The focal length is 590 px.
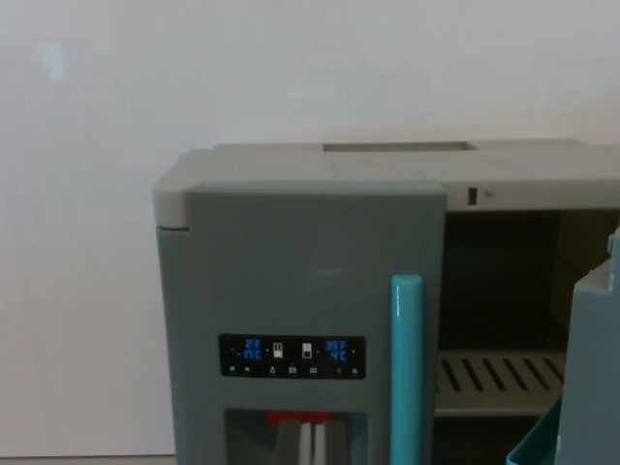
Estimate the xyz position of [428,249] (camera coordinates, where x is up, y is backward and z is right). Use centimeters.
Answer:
(-0.6, -33.2, 6.4)

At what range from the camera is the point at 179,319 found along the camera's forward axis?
34.1 cm

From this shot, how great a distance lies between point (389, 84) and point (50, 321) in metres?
0.387

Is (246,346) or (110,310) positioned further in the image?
(110,310)

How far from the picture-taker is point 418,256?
13.10 inches

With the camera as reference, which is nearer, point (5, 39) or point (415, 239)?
point (415, 239)

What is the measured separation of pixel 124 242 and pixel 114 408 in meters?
0.175

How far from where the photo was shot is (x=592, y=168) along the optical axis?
37.6 cm

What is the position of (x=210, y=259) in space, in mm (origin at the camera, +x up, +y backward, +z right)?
(-11, -331, -58)

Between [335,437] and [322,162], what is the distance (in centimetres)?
29.4

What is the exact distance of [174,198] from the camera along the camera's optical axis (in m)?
0.323

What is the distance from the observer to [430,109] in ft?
1.747

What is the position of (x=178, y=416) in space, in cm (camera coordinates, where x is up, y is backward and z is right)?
(-10.7, -35.9, -8.2)

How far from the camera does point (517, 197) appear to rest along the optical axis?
348mm

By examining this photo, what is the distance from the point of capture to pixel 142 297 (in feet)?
1.862

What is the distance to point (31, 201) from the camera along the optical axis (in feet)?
1.767

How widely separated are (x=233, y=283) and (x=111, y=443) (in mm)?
369

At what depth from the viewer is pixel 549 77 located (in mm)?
529

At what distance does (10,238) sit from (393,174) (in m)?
0.377

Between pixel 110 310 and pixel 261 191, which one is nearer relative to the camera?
pixel 261 191

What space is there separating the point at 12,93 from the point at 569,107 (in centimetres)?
48.9
